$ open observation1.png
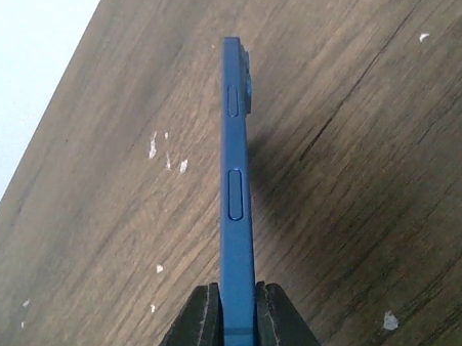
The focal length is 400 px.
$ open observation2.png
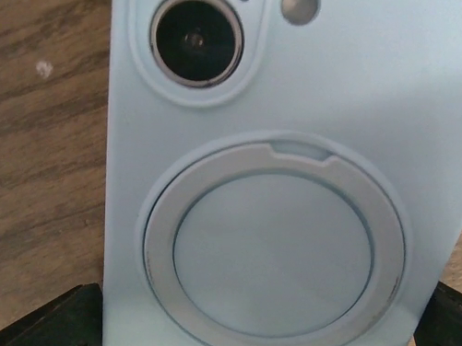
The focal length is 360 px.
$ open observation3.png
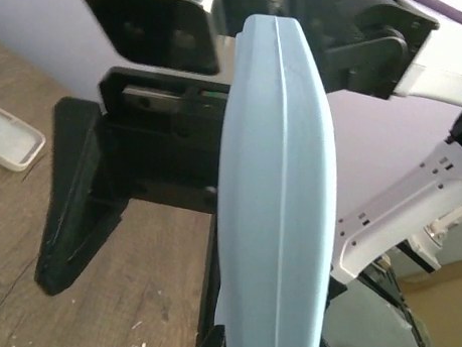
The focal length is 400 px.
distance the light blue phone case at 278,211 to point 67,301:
0.381 m
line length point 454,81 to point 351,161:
0.486 m
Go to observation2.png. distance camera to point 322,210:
0.072 m
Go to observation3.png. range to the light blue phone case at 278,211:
0.057 m
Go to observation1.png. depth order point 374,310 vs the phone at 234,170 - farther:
Point 374,310
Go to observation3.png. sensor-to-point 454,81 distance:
0.289 m
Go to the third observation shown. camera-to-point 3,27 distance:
0.657 m
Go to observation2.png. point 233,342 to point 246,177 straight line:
0.042 m
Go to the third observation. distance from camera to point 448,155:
0.401 m
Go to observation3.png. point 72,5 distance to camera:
0.640 m
